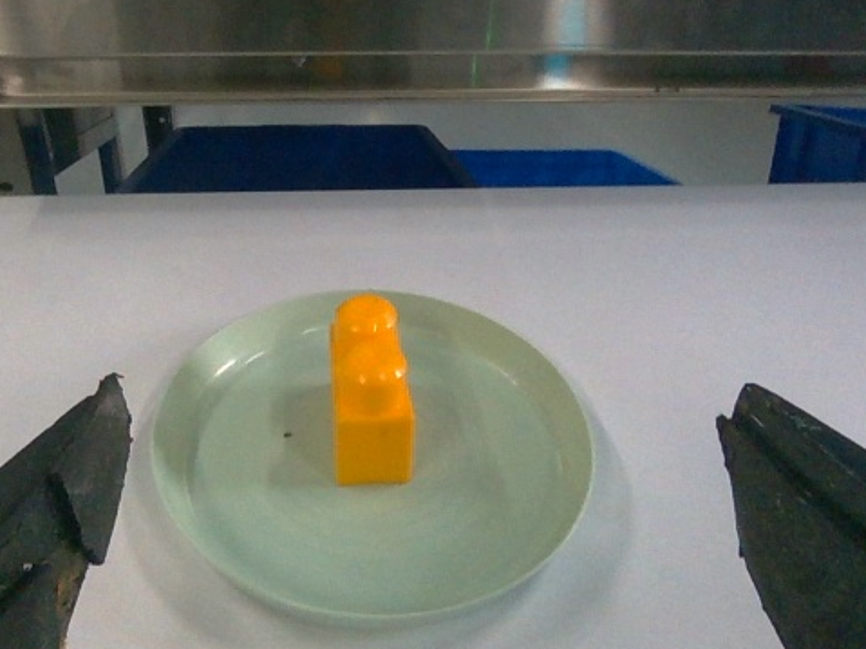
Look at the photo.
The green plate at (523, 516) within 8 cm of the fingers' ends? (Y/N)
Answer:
N.
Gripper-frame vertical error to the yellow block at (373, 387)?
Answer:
Down 10.9 cm.
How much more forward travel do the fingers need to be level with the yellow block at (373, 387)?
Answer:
13.6 cm.
